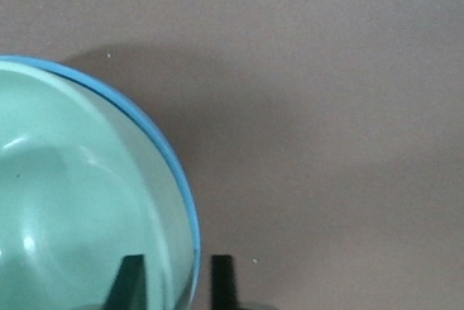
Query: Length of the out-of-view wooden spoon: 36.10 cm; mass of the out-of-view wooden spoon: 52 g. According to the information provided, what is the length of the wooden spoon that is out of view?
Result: The length of the wooden spoon is given as 36.10 cm.
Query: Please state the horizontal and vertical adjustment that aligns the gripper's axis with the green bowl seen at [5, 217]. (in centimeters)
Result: left: 7.4, then up: 0.8
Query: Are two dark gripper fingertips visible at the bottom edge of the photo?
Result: Yes, they are.
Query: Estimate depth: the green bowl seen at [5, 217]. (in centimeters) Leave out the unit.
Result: 20.4
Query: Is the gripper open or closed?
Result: The gripper is open, with a visible gap between its two fingers.
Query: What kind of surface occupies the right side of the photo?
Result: A plain, greyish-brown surface.
